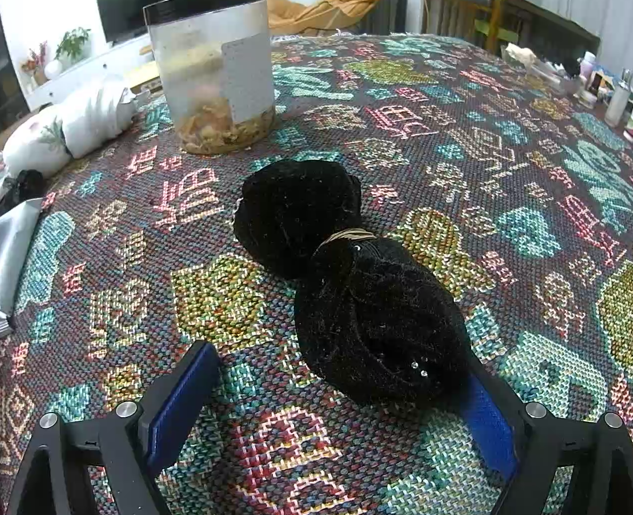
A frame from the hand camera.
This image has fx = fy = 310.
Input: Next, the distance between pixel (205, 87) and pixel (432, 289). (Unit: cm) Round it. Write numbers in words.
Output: eighteen centimetres
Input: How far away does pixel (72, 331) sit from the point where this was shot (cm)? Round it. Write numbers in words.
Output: twelve centimetres
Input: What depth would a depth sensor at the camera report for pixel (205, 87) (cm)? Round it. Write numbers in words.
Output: seventeen centimetres
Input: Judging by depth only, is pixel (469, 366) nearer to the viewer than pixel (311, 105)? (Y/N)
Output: Y
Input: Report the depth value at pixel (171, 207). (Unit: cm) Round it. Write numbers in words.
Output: seventeen centimetres
